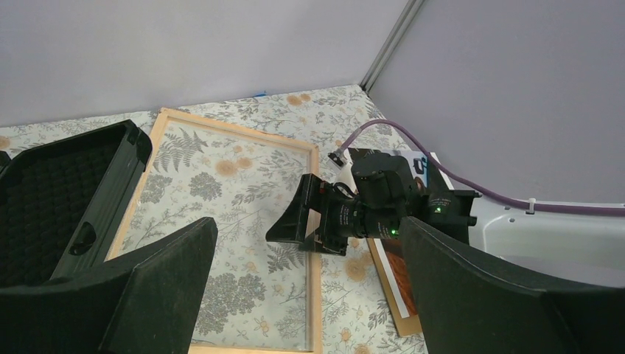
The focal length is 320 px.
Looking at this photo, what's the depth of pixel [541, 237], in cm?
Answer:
32.8 cm
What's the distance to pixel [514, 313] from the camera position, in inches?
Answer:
2.6 in
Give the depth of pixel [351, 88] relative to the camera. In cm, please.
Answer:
94.4 cm
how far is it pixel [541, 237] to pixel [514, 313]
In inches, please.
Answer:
12.9 in
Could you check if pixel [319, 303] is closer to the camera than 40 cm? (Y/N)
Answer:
N
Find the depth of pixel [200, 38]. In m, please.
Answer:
0.575 m
